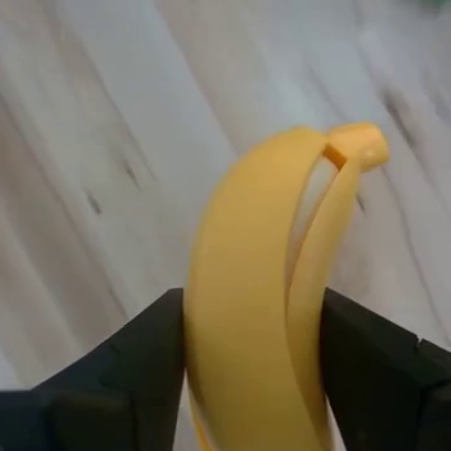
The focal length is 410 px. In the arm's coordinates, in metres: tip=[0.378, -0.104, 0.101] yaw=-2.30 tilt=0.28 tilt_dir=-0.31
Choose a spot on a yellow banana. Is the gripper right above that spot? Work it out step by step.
Yellow banana: pixel (261, 280)
Spot straight below the gripper: (249, 302)
Gap right in the image ≈ 0.004 m
Gap up in the image ≈ 0.013 m
Image right, in the arm's axes = (cos(yaw), sin(yaw)) = (cos(-2.30), sin(-2.30)) = (-0.666, -0.746)
Image up, in the arm's axes = (-sin(yaw), cos(yaw)) = (0.746, -0.666)
Move = gap right · image right + gap up · image up = 0.004 · (-0.666, -0.746) + 0.013 · (0.746, -0.666) = (0.007, -0.012) m
New position = tip + move = (0.378, -0.104) + (0.007, -0.012) = (0.385, -0.116) m
Distance to move = √(0.007² + (-0.012)²) = 0.014 m
Lined up (within 0.02 m)? 0.014 < 0.02, so yes
